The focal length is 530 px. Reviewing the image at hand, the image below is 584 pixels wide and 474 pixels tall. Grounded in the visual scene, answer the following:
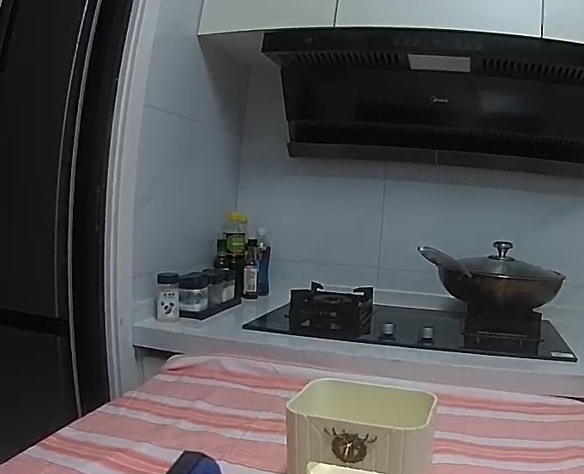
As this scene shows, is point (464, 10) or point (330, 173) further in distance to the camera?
point (330, 173)

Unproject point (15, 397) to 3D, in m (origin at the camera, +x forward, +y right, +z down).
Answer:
(1.272, -0.794, 0.398)

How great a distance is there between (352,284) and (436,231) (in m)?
0.303

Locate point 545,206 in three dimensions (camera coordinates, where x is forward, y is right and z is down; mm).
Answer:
(1409, 732, -102)

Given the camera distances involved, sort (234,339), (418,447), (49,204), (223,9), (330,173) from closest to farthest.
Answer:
(418,447)
(234,339)
(49,204)
(223,9)
(330,173)

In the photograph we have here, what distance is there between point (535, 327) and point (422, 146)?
59.7cm

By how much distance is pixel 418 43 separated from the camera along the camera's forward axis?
3.828 ft

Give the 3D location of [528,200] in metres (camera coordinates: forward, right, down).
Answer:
(1.425, 0.682, -0.118)

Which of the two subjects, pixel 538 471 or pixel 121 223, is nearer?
pixel 538 471

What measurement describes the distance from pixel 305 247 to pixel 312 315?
40.4cm

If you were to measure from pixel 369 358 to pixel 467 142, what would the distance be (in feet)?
2.294

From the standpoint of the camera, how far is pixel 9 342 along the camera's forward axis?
4.166ft

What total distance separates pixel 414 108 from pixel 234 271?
0.673m

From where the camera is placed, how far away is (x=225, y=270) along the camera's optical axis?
56.90 inches

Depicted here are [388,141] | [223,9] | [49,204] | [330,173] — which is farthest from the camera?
[330,173]

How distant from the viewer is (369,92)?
139.1cm

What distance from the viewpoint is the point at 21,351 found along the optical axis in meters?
1.252

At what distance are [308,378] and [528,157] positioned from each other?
34.44 inches

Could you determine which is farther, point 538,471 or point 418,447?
point 538,471

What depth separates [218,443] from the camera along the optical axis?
720mm

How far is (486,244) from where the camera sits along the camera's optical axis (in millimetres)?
1471

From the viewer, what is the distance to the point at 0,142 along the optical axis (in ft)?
4.173

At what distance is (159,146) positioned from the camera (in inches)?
49.33
